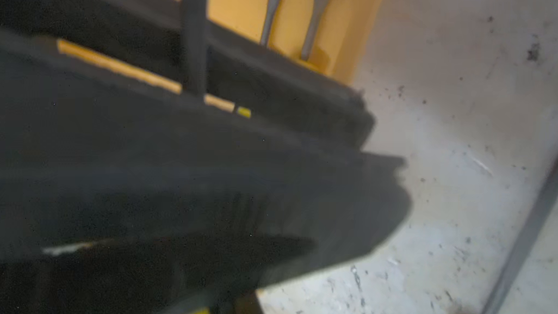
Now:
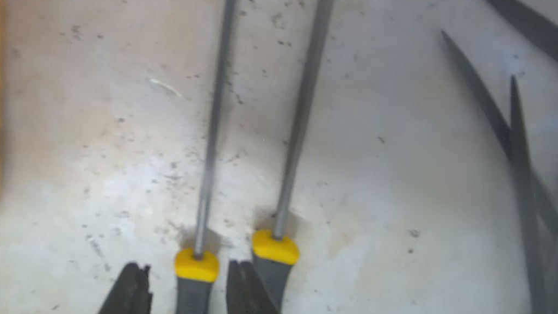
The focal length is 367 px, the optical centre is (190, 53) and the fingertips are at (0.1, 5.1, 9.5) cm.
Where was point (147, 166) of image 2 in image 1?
[437, 231]
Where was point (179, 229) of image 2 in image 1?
[454, 302]
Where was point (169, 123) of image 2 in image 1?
[476, 200]
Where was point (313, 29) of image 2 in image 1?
out of view
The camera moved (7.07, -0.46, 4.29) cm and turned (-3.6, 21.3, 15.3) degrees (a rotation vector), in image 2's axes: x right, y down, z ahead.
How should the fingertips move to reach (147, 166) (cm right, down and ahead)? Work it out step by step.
Match in image 1: (437, 231)
Lens distortion: small
Corrected for the turn = (437, 231) rotated by (3.6, -21.3, -15.3) degrees = (297, 136)
Parallax in x = 297 - 147 = 150 px
Pixels from centre = 297 - 190 = 107 px
Depth = (focal length * move right - pixels from centre * move ahead) / parallax = (367 * 7.07 - 107 * 4.29) / 150 = (2594.69 - 459.03) / 150 = 2135.66 / 150 = 14.2 cm
Right of the camera ~ -1.7 cm
Down from the camera ~ 4.1 cm
From the fingertips = (right, down, depth) - fingertips = (-1.7, 4.1, 14.2) - (0.1, 5.1, 9.5) = (-1.8, -1.0, 4.7) cm
Between the fingers? no
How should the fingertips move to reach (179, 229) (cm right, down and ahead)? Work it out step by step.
Match in image 1: (454, 302)
Lens distortion: small
Corrected for the turn = (454, 302) rotated by (3.6, -21.3, -15.3) degrees = (320, 184)
Parallax in x = 320 - 179 = 141 px
Pixels from centre = 320 - 190 = 130 px
Depth = (focal length * move right - pixels from centre * move ahead) / parallax = (367 * 7.07 - 130 * 4.29) / 141 = (2594.69 - 557.7) / 141 = 2036.99 / 141 = 14.4 cm
Right of the camera ~ -0.4 cm
Down from the camera ~ 6.4 cm
From the fingertips = (right, down, depth) - fingertips = (-0.4, 6.4, 14.4) - (0.1, 5.1, 9.5) = (-0.5, 1.3, 4.9) cm
Between the fingers? no
